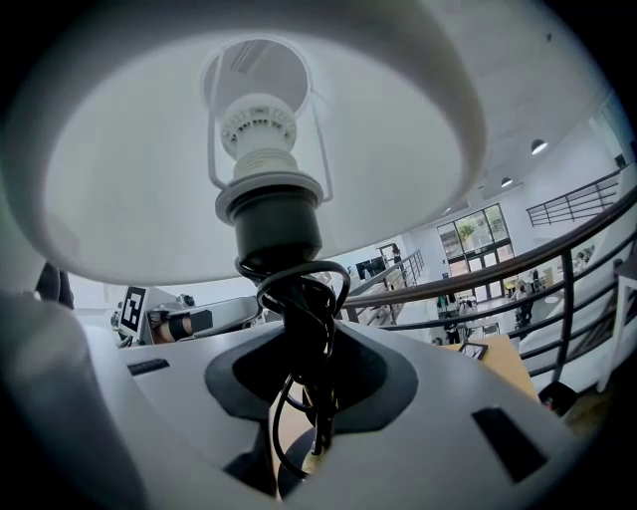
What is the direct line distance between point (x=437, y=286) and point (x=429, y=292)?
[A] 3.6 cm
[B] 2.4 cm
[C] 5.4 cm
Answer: [C] 5.4 cm
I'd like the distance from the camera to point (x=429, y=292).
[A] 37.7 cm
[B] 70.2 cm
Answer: [B] 70.2 cm
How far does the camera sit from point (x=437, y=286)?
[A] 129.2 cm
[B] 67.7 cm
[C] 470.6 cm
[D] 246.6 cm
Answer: [B] 67.7 cm
